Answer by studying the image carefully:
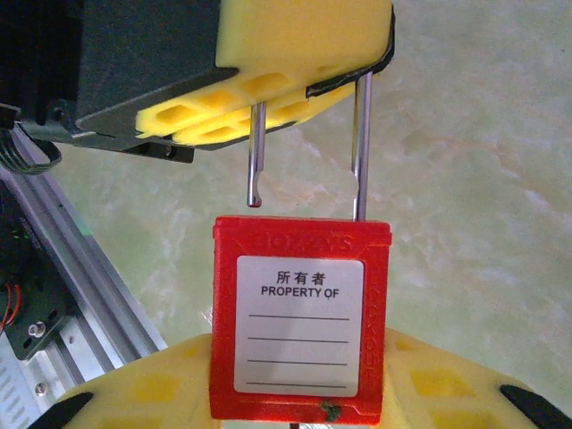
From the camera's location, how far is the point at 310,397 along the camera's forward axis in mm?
75

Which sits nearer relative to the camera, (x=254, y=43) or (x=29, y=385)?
(x=254, y=43)

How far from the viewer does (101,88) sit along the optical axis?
7.0 centimetres

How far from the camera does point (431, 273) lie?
8.88 inches

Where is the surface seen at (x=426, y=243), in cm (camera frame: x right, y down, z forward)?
(9.2, 1.9, 23.0)

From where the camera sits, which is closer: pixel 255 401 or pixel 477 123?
pixel 255 401

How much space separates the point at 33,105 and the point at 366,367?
0.10 m

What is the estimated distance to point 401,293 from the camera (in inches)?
8.99

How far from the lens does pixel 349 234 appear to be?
76 millimetres

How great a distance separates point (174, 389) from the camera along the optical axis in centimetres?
6.6

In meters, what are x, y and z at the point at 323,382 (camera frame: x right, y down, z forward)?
(0.007, 0.036, 0.075)

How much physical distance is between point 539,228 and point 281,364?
20.9cm

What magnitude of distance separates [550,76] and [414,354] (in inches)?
9.61

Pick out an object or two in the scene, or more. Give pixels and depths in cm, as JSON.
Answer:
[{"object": "red padlock", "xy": [299, 326], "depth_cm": 7.5}, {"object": "aluminium rail", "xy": [71, 268], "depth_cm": 32.7}]

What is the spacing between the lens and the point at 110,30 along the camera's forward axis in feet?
0.23

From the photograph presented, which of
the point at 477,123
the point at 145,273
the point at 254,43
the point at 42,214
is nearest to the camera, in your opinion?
the point at 254,43

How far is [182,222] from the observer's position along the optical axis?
0.968ft

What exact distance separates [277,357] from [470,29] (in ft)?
0.92
